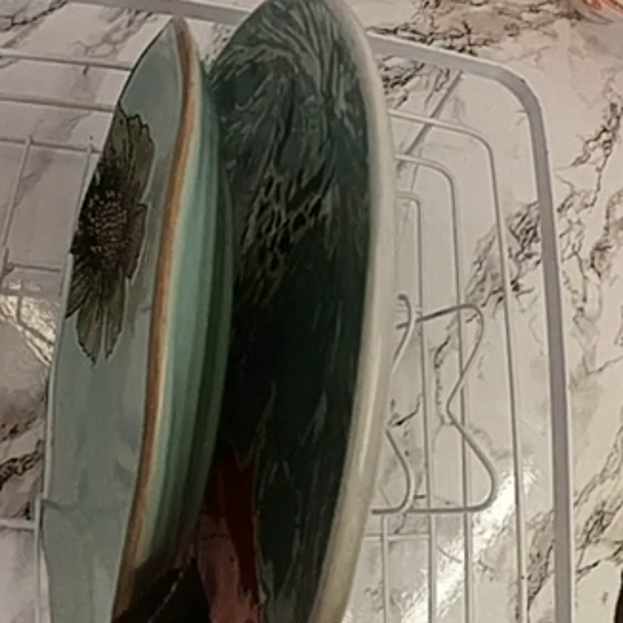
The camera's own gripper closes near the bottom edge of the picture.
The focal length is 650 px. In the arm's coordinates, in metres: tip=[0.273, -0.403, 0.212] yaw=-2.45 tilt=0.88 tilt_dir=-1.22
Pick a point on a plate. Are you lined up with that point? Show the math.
Plate: pixel (169, 394)
Spot straight below the gripper: (241, 545)
Error right in the picture ≈ -0.039 m
Error up in the picture ≈ 0.032 m
Picture right, in the arm's axes = (cos(yaw), sin(yaw)) = (cos(-2.45), sin(-2.45)) = (-0.770, -0.638)
Picture up, in the arm's axes = (-sin(yaw), cos(yaw)) = (0.638, -0.770)
Move = error right * picture right + error up * picture up = -0.039 * (-0.770, -0.638) + 0.032 * (0.638, -0.770) = (0.050, 0.000) m
Goal = tip + move = (0.273, -0.403) + (0.050, 0.000) = (0.323, -0.403) m
Length of the move = sqrt(0.050^2 + 0.000^2) = 0.050 m
Lined up (within 0.02 m)? 0.050 >= 0.02, so no
